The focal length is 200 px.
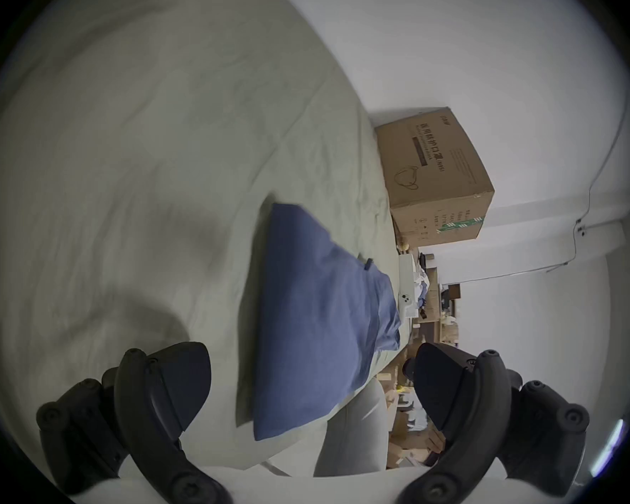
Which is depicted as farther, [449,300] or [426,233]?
[449,300]

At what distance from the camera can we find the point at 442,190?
73.3 centimetres

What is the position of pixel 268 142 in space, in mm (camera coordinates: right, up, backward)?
(-47, 112, -184)

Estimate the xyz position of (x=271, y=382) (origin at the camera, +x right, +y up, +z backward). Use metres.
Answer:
(-0.032, -0.098, -0.128)

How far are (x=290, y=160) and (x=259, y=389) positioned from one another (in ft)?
0.746

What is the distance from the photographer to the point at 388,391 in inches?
43.06

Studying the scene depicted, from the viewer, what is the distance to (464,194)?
2.203 ft

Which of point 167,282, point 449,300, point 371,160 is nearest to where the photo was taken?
point 167,282

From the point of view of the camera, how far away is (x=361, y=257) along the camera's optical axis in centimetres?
37.5

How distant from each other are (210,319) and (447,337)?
2.698 meters

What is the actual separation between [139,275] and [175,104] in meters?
0.119

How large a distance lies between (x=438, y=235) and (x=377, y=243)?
0.753 metres

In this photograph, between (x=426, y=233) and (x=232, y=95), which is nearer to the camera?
(x=232, y=95)

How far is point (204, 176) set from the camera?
120mm

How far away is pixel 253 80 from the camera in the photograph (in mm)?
170

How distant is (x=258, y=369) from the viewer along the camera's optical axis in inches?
5.29

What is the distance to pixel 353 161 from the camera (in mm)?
434

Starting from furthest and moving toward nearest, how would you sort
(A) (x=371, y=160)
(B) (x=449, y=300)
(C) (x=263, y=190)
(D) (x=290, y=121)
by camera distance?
(B) (x=449, y=300) > (A) (x=371, y=160) > (D) (x=290, y=121) > (C) (x=263, y=190)

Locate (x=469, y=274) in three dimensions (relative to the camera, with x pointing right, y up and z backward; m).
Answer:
(2.331, -0.351, -2.455)

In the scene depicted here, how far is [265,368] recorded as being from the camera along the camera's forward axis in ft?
0.436

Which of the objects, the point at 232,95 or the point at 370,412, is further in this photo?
the point at 370,412

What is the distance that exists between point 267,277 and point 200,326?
6.3cm

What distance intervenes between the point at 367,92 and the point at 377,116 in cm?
17.4
